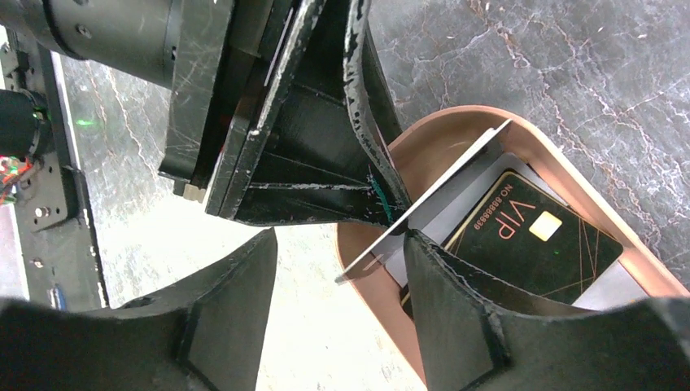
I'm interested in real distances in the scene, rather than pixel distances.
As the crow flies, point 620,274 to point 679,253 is 23 millimetres.
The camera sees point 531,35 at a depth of 167 millimetres.
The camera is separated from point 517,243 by 151 millimetres.
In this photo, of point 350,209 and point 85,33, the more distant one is point 350,209.
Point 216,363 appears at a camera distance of 81 millimetres.
